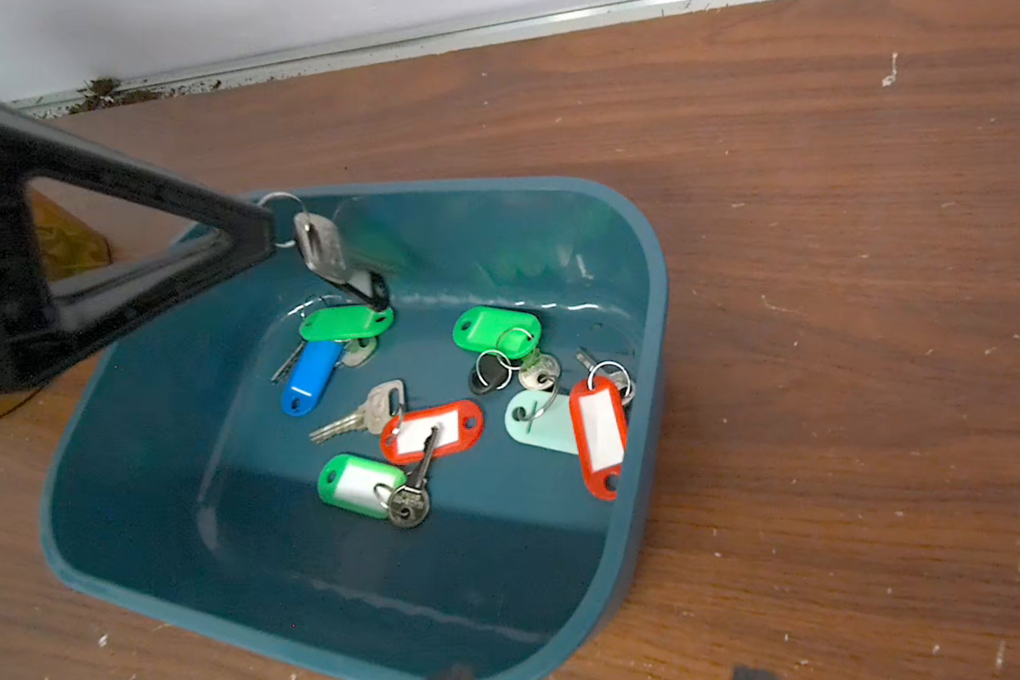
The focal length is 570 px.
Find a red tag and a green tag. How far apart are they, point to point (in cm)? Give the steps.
Red tag: at (456, 418), depth ≈ 26.3 cm
Green tag: at (507, 330), depth ≈ 26.4 cm
Gap across the image ≈ 4.5 cm
Depth gap = 26.4 - 26.3 = 0.1 cm
Total distance = sqrt(gap across the image^2 + depth gap^2) = sqrt(4.5^2 + 0.1^2) = 4.5 cm
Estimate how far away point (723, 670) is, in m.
0.197
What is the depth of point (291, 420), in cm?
30.0
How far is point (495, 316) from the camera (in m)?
0.271
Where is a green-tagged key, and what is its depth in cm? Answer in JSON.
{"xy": [359, 482], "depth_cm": 26.1}
